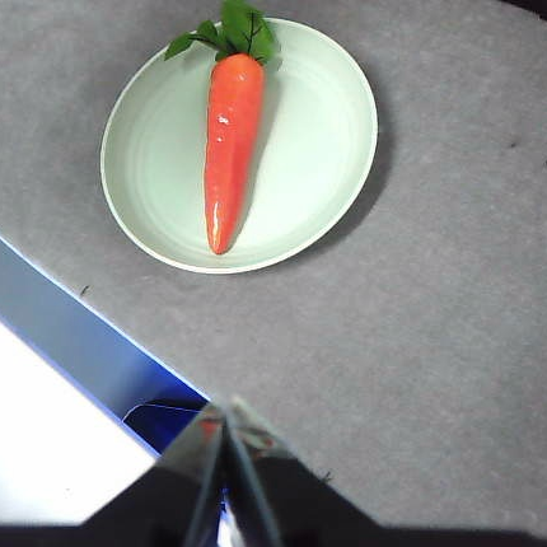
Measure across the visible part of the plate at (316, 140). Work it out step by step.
Physical span ≈ 19.8 cm
Edges: (105, 189), (375, 112)
Apparent span = sqrt((375 - 105)^2 + (189 - 112)^2) = 281 px
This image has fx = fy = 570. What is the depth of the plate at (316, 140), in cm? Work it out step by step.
Distance = focal length * physical span / apparent span = 570 * 19.8 / 281 = 40.2 cm
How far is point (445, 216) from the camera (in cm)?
37.9
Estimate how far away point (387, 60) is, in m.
0.42
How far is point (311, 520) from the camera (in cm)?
8.0
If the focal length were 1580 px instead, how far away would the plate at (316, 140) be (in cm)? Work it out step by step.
Distance = focal length * physical span / apparent span = 1580 * 19.8 / 281 = 111.3 cm
